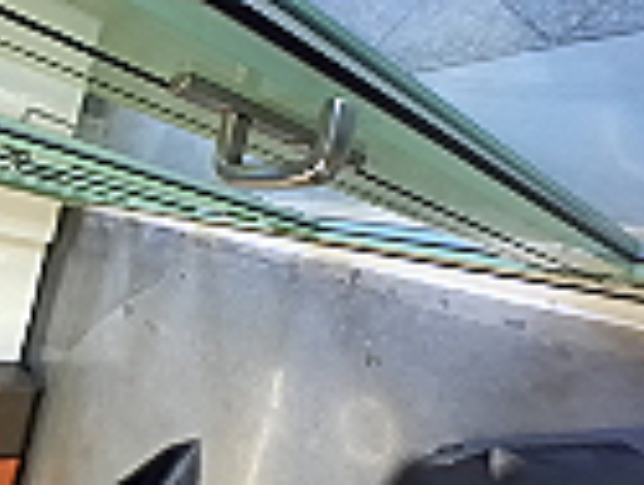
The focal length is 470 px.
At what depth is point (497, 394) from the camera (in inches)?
49.64

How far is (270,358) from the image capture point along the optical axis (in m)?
1.939

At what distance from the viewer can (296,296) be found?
1.907 metres

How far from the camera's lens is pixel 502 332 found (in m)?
1.288

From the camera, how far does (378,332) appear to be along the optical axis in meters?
1.576

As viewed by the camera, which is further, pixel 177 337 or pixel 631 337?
pixel 177 337

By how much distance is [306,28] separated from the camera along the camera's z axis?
30.3 centimetres

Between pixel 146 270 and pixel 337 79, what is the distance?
2.944 meters

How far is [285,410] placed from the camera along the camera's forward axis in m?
1.805

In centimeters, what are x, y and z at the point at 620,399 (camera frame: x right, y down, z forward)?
(65.0, 34.5, 107.6)

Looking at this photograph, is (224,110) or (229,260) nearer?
(224,110)

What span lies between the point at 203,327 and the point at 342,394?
39.85 inches

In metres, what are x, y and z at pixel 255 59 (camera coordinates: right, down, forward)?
(-0.046, -0.125, 0.313)

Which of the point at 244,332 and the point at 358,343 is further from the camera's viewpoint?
the point at 244,332

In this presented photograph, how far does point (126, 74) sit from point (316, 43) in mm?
157

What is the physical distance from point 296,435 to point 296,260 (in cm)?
68.4

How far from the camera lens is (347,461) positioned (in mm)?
1548

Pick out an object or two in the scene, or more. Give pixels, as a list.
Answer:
- door handle (280, 162)
